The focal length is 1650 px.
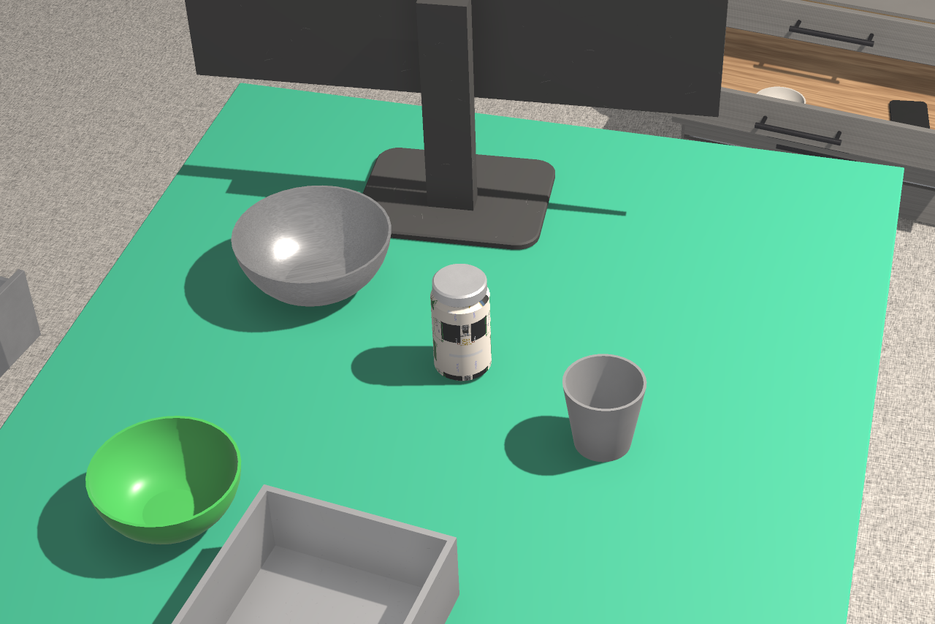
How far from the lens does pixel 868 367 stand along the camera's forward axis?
5.633 ft

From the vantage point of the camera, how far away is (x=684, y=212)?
193.0 centimetres

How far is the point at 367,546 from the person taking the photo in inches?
58.94

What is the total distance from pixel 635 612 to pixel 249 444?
16.99 inches

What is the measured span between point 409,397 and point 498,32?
0.413 m

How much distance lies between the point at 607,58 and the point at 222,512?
65.1cm

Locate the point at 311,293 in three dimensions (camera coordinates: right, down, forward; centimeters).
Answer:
(-16.5, -2.0, 175.3)

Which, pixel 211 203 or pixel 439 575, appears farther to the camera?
pixel 211 203

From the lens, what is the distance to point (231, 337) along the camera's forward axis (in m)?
1.783

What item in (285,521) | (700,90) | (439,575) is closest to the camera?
(439,575)

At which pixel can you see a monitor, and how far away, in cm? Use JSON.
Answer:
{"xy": [464, 66], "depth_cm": 180.2}

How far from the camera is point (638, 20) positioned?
1.754 meters

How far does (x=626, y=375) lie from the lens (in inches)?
63.90

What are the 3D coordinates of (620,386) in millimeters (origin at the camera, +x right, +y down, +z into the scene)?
(151, 74, 1634)

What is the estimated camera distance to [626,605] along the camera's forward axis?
58.50 inches

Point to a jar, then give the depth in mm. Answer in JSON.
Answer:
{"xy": [461, 322], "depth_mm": 1660}

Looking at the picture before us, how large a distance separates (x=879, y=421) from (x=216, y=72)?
1.436m

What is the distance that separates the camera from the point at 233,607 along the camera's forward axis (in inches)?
58.56

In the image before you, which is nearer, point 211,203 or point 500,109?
point 211,203
